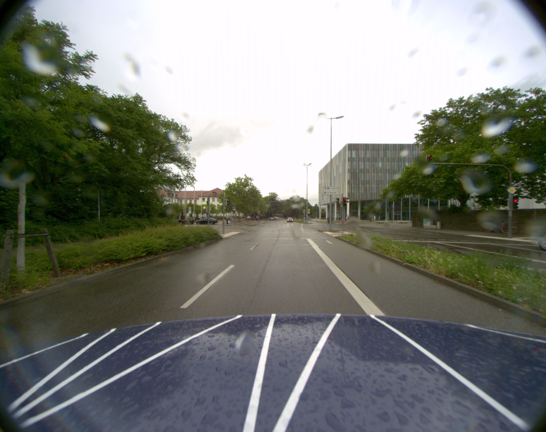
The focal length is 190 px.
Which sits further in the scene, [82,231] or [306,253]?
[82,231]

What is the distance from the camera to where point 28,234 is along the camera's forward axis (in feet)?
28.2

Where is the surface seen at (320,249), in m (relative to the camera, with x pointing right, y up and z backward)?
(2.35, -1.59, -9.68)

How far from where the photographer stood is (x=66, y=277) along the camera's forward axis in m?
4.89

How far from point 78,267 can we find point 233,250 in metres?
5.58

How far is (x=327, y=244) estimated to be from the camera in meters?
11.5

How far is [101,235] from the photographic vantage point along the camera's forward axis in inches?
450

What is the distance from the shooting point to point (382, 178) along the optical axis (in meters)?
68.7

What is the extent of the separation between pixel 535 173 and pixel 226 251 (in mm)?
28454

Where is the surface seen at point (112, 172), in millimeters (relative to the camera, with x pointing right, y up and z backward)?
(-14175, 4037, -16853)

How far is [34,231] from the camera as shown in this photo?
861 centimetres

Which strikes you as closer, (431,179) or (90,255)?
(90,255)

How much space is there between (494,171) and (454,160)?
2.90 m

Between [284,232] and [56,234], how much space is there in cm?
1651

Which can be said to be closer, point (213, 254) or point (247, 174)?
point (213, 254)

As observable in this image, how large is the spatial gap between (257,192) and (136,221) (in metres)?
38.3

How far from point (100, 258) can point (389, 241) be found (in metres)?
12.3

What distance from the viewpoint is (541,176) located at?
20651mm

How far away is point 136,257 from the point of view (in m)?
6.47

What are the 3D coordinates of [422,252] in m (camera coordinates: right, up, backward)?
(5.98, -1.39, -7.74)

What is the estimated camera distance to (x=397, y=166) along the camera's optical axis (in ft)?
225

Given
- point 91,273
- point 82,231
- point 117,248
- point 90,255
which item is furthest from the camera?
point 82,231

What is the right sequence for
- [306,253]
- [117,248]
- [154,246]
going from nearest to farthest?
[117,248]
[154,246]
[306,253]
